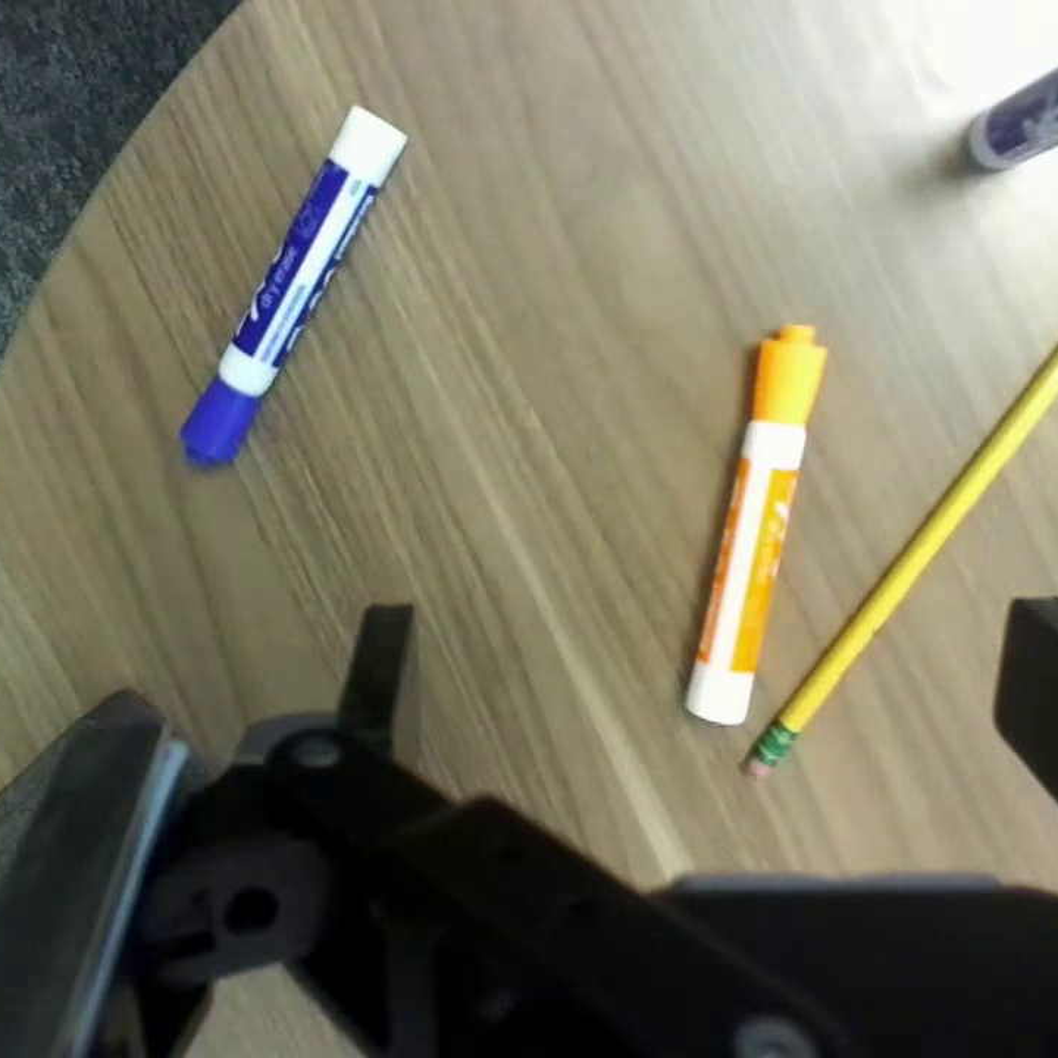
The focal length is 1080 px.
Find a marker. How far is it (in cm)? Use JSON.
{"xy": [368, 144], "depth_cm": 31.9}
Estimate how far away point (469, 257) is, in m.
0.33
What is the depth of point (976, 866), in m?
0.34
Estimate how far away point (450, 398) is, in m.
0.34
